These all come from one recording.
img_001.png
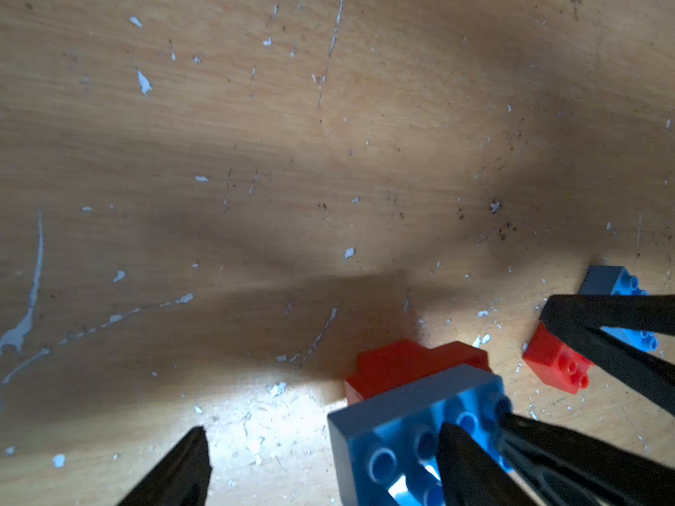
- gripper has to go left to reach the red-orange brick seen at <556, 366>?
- No
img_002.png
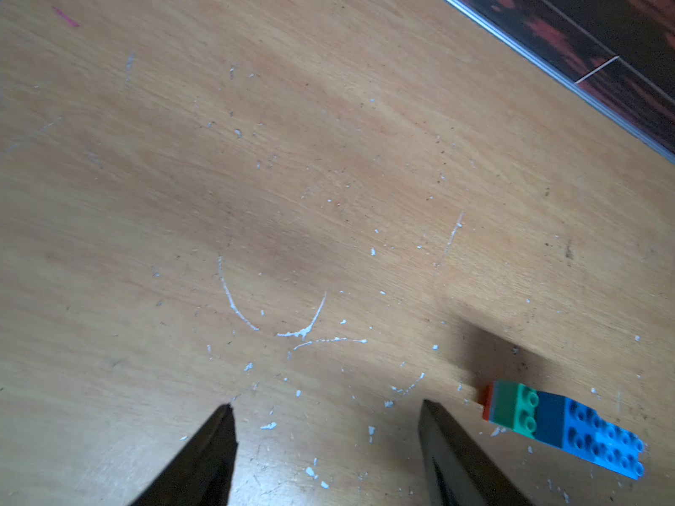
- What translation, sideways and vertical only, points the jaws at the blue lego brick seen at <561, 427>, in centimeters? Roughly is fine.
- Right 18 centimeters / down 11 centimeters
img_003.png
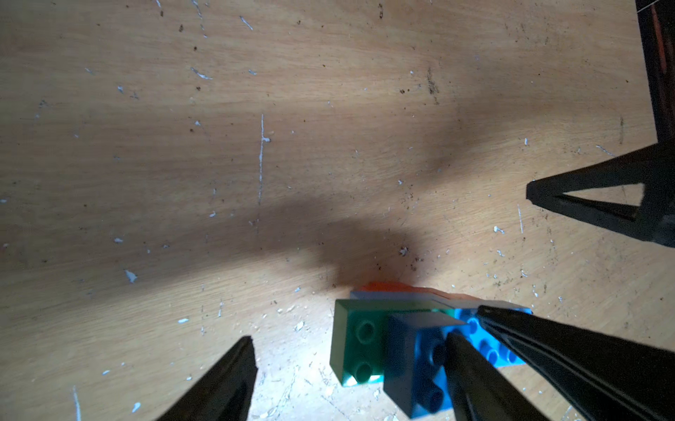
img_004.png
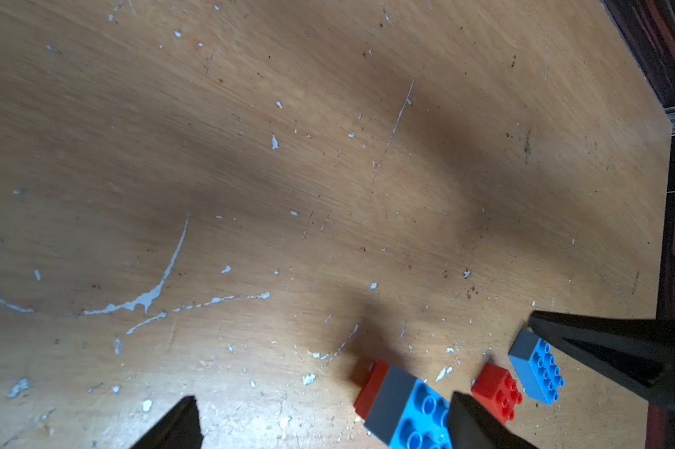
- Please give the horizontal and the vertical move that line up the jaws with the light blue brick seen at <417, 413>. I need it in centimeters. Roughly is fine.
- Right 5 centimeters / down 6 centimeters
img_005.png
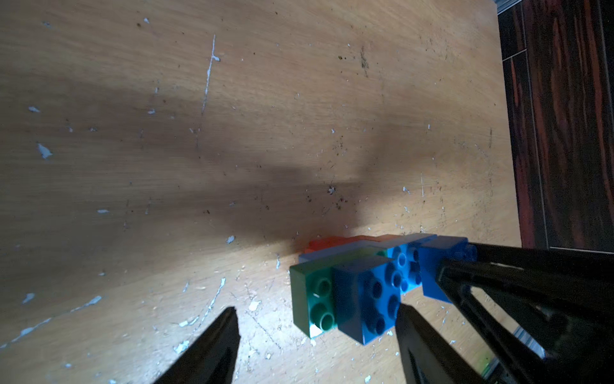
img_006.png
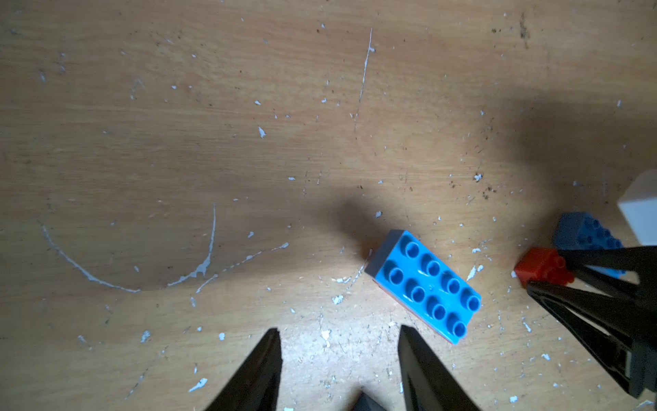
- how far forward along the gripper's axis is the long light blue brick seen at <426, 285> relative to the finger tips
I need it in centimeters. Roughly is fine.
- 5 centimeters
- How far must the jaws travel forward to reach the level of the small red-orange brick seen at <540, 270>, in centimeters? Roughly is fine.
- 9 centimeters
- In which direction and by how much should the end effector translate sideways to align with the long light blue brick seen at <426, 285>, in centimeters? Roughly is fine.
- Right 6 centimeters
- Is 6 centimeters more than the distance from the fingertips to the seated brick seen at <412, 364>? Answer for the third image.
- Yes
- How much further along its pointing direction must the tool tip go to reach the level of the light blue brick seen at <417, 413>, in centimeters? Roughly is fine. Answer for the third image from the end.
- 4 centimeters
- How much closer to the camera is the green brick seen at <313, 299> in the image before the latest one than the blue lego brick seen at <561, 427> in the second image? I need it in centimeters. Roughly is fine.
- 10 centimeters
